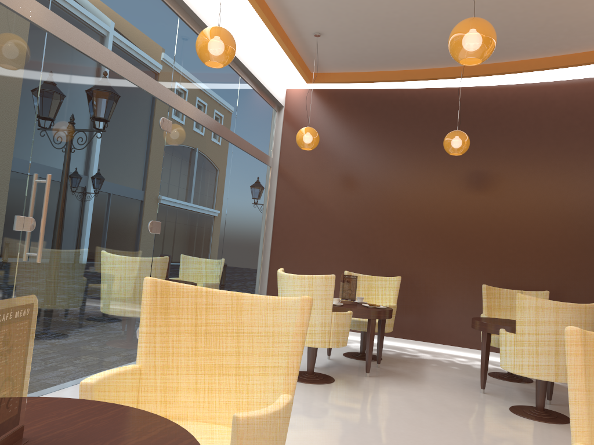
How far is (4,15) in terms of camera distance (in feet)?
10.2

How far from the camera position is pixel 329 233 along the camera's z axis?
25.8 ft

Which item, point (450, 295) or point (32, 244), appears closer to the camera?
point (32, 244)

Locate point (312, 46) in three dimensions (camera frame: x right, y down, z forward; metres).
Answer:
(0.22, -2.39, 6.99)

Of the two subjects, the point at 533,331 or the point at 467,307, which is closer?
the point at 533,331

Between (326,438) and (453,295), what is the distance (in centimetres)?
440

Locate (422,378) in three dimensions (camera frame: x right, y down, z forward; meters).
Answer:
(1.32, 1.63, 5.39)

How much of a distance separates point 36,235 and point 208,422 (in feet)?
7.00

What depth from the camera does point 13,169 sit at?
3264 mm

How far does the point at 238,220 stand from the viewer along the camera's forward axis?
6.96 meters

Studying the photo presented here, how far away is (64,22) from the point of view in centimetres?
358

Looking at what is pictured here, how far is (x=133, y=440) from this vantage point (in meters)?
1.24

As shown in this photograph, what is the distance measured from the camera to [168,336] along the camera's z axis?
208 centimetres

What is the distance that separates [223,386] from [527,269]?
5829 mm

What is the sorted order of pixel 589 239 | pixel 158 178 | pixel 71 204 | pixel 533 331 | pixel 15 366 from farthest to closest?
pixel 589 239, pixel 158 178, pixel 533 331, pixel 71 204, pixel 15 366

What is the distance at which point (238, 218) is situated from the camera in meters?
6.95

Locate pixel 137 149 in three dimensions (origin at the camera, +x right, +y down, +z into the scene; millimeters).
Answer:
(-1412, -651, 4562)

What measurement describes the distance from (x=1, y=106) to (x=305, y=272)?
5368 mm

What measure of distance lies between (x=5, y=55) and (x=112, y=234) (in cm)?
163

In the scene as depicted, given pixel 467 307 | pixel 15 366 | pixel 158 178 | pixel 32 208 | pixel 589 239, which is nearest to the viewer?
pixel 15 366

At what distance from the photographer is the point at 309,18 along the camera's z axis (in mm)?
6170

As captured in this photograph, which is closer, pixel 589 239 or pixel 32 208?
pixel 32 208

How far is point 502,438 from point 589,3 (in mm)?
4385
